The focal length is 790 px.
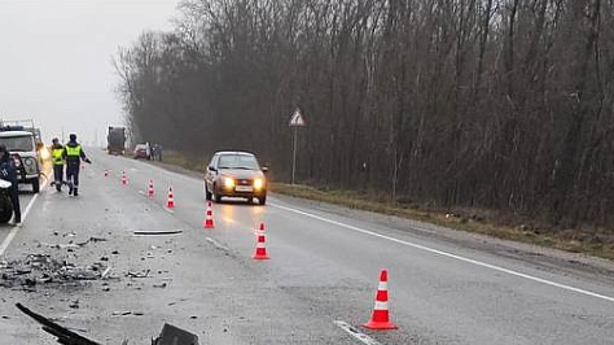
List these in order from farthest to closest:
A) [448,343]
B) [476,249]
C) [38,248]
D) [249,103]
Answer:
1. [249,103]
2. [476,249]
3. [38,248]
4. [448,343]

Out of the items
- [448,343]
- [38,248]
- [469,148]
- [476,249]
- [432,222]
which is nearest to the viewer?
[448,343]

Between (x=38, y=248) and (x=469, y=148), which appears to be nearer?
(x=38, y=248)

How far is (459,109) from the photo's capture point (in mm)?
29588

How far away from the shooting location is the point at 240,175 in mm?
25531

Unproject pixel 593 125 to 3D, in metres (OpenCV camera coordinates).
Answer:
(7.76, -1.25, 22.82)

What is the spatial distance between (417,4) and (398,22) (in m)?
1.27

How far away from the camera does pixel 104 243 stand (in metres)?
15.0

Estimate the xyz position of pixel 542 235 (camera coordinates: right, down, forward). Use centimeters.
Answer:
(588, 161, 2070)

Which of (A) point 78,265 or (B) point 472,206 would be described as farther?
(B) point 472,206

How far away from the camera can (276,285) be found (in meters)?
10.8

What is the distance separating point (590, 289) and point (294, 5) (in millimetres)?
44755

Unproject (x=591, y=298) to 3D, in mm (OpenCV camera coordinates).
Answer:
(3706, 1672, 10788)

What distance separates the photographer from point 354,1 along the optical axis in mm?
43432

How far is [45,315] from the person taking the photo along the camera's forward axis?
853 cm

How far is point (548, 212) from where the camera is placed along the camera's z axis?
76.6ft

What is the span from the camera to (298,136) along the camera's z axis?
46229mm

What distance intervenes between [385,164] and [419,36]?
5382 millimetres

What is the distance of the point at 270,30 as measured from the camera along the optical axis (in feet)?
204

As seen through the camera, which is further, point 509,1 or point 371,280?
point 509,1

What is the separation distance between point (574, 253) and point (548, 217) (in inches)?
247

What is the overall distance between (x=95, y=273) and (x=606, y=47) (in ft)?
58.2

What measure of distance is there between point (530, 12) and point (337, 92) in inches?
625
